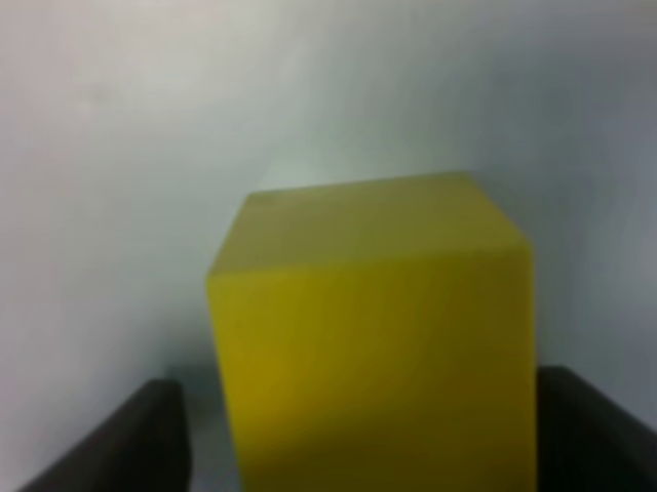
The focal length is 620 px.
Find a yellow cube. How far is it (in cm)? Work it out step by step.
Pixel: (371, 302)
Edges: (216, 335), (532, 332)
Size in pixels = √((532 - 216)² + (335 - 332)²) = 316 px
Physical size ≈ 4.3 cm
Depth = focal length × physical size / size in pixels = 620 × 4.3 / 316 = 8.4 cm
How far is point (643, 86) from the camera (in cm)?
10.6
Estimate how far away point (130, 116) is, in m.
0.11
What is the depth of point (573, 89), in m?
0.11
